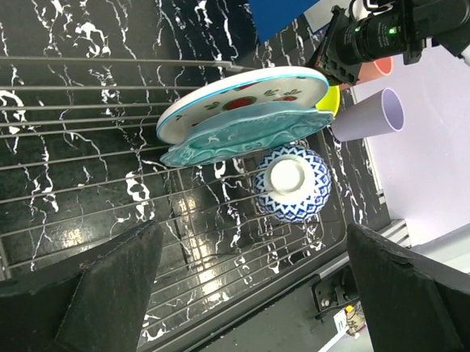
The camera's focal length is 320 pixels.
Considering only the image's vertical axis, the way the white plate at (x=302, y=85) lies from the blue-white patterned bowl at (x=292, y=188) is up.
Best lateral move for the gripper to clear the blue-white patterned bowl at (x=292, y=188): left.
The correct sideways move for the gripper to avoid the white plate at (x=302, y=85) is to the left.
